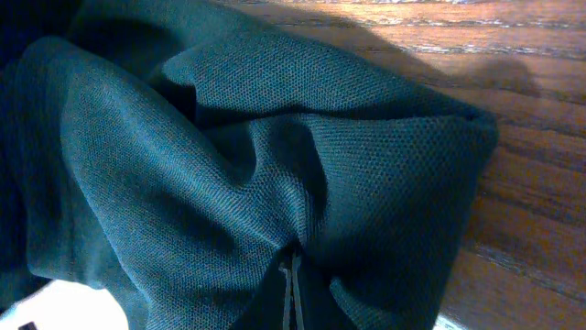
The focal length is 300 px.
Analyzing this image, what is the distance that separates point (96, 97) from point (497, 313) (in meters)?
0.148

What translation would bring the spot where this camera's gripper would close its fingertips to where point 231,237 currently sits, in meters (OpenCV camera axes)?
(-0.019, -0.010, 0.003)

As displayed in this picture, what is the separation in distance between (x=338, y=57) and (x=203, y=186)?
0.057 metres

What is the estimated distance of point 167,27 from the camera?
4.85 inches

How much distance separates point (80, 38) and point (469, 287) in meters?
0.192

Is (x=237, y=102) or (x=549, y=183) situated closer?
(x=549, y=183)

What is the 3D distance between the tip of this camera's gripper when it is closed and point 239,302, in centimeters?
2.0

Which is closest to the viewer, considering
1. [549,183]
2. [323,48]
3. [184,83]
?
[549,183]

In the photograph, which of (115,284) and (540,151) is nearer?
(540,151)

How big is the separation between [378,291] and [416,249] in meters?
0.016

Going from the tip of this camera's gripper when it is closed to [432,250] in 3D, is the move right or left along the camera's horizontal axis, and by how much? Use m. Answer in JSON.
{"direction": "right", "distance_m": 0.036}

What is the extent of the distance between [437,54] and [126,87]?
0.343ft

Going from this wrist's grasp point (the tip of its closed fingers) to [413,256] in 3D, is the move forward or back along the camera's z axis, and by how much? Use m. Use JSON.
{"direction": "back", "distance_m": 0.020}

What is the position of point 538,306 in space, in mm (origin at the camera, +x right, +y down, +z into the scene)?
(56, 32, 67)

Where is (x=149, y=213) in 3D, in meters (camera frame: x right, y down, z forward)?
(-0.050, 0.017, 0.105)

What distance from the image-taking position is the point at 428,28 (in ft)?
0.240

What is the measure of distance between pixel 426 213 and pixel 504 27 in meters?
0.044

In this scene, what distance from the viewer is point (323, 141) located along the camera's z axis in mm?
84

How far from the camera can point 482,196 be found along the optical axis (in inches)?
2.79

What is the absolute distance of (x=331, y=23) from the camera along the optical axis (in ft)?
0.292

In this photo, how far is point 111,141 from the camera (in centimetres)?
11.4

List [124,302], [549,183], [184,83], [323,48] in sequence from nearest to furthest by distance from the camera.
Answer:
[549,183]
[323,48]
[184,83]
[124,302]

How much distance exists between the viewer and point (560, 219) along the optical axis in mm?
62

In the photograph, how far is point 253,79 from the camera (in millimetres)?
93

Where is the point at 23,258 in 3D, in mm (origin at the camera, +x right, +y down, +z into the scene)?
(-139, 49, 154)

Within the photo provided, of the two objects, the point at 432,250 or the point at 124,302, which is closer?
the point at 432,250

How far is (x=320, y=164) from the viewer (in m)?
0.088
